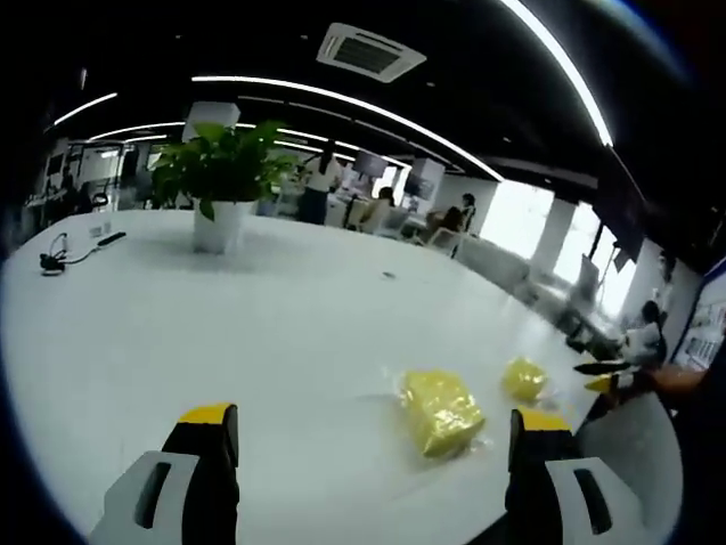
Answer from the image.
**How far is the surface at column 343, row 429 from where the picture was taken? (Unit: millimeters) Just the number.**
199

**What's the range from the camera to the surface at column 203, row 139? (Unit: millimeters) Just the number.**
344

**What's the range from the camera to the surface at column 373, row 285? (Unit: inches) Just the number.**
22.4

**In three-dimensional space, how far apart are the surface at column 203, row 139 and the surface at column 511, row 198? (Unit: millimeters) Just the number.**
5515

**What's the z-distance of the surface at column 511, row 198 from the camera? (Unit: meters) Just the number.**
4.374

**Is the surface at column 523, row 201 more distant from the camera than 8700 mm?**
Nope

